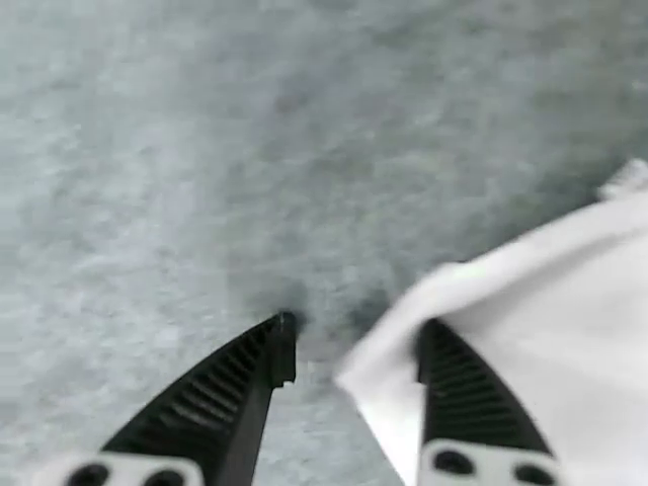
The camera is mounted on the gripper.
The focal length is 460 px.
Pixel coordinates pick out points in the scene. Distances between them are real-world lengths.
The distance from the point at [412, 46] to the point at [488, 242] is 4.6 centimetres.
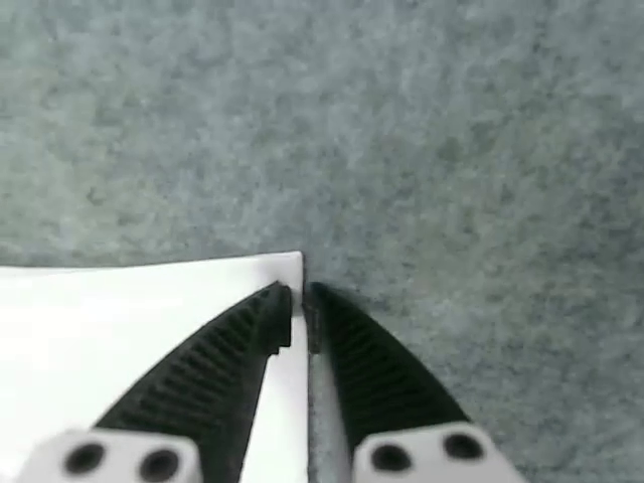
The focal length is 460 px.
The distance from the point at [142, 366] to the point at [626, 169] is 13.2 centimetres.
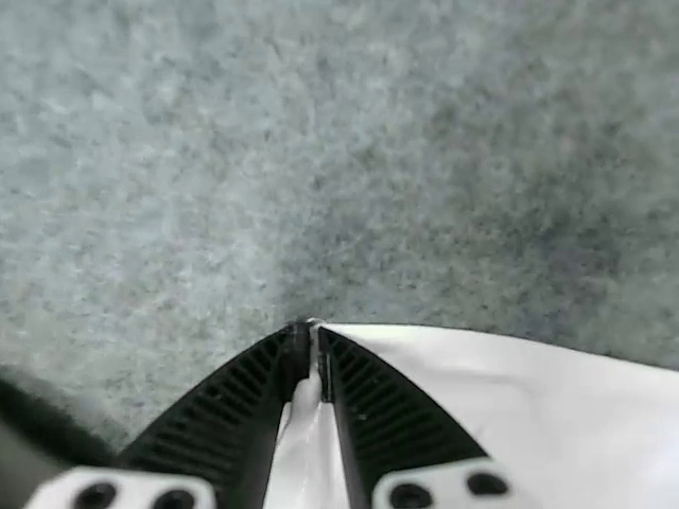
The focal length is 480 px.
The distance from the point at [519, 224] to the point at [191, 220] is 6.7 centimetres.
